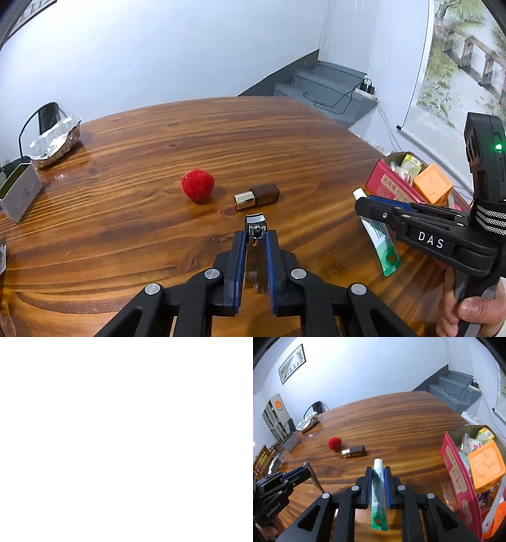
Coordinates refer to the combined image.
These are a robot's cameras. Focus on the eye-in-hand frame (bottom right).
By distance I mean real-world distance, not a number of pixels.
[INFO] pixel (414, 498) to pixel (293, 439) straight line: 23.8 in
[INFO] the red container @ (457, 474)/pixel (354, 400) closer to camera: The red container @ (457, 474)
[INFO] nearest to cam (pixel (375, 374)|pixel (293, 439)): Pixel (293, 439)
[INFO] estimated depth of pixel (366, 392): 64.0 in
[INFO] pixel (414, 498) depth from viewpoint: 2.5 in
